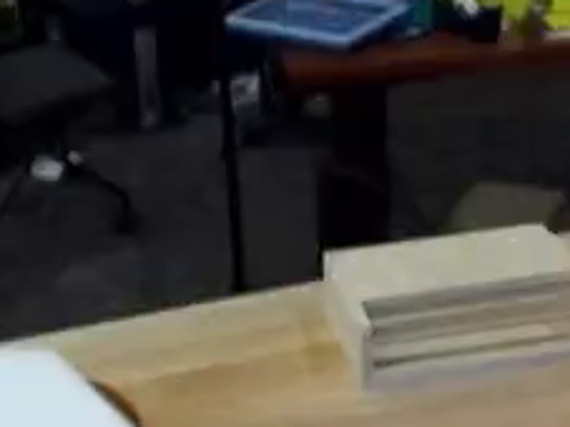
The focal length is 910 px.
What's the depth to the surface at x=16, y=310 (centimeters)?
238.2 cm
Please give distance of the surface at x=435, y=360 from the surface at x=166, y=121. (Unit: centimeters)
293.2 cm
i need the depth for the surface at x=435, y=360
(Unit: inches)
26.5 in
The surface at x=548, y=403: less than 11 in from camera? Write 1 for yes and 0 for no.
0
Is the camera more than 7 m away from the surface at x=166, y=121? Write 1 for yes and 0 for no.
0
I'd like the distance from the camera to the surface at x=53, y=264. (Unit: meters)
2.590 m
